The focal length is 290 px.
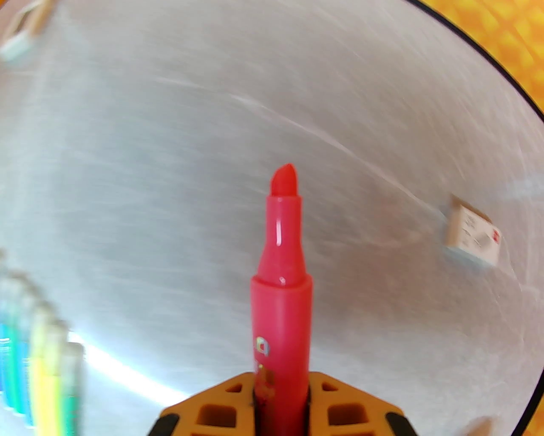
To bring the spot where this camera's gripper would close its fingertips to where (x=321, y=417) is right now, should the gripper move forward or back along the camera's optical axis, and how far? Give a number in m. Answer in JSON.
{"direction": "back", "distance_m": 0.028}

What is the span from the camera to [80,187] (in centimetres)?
15.2

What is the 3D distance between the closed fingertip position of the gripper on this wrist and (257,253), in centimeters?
8.5

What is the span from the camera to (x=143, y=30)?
16.5 centimetres

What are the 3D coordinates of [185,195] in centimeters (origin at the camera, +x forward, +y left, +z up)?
(16.2, 5.3, 2.3)

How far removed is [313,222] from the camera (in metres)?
0.17

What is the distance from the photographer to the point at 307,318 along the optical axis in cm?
6.5

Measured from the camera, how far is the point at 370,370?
16.9cm

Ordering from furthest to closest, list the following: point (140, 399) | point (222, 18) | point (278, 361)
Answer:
point (222, 18) > point (140, 399) > point (278, 361)

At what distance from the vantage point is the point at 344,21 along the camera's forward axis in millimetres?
189

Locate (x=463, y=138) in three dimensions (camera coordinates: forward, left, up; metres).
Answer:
(0.195, -0.165, 0.084)

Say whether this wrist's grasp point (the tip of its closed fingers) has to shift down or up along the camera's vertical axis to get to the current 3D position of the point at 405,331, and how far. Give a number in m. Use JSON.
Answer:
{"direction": "down", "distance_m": 0.019}

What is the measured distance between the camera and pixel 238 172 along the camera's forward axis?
16.7 centimetres

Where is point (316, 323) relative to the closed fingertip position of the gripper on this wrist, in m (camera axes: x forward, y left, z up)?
(0.076, -0.023, -0.005)

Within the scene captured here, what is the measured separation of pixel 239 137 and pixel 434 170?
0.471ft

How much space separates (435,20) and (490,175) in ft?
0.64

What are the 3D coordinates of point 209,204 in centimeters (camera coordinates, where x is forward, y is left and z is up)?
(16.3, 3.8, 1.7)

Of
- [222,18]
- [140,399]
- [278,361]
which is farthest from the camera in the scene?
[222,18]

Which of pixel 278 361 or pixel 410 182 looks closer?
pixel 278 361

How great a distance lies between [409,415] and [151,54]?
1.126 feet

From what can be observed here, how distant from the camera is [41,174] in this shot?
147 mm

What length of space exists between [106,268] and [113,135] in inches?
3.43

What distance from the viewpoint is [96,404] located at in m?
0.14

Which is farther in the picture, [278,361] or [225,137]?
[225,137]

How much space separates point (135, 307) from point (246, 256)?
7.5cm
